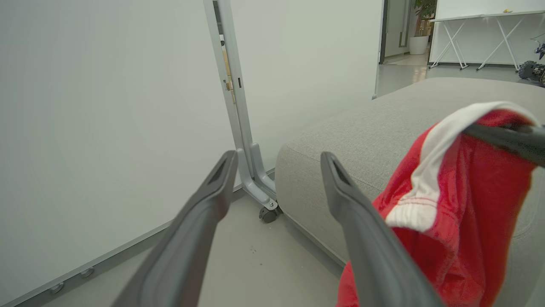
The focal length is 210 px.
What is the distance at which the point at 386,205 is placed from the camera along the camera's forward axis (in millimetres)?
129

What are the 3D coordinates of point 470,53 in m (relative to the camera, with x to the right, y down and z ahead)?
(2.790, -1.302, 2.811)

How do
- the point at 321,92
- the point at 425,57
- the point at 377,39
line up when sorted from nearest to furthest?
1. the point at 321,92
2. the point at 377,39
3. the point at 425,57

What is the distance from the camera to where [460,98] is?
66.5cm

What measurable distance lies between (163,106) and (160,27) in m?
0.216

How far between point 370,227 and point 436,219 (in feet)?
0.229

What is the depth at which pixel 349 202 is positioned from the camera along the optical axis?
0.073m

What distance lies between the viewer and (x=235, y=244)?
70.2cm

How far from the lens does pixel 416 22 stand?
400.8 centimetres

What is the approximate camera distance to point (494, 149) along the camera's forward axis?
0.102 meters

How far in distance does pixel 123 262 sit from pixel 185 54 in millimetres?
708

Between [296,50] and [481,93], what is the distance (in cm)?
68.3

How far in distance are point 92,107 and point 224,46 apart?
16.36 inches

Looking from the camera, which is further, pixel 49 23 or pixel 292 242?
pixel 292 242

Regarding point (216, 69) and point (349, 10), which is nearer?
point (216, 69)

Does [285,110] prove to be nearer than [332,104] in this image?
Yes

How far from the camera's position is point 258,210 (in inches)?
32.67

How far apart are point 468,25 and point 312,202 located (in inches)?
151.09

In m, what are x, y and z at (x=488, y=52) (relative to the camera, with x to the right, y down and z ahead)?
(2.897, -1.251, 2.644)

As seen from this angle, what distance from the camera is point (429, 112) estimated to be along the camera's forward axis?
1.926 ft

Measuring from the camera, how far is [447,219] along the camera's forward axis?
0.105m

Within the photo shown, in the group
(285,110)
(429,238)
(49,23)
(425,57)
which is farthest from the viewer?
(425,57)

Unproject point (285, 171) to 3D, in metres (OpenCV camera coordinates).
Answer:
(0.038, 0.070, 0.585)
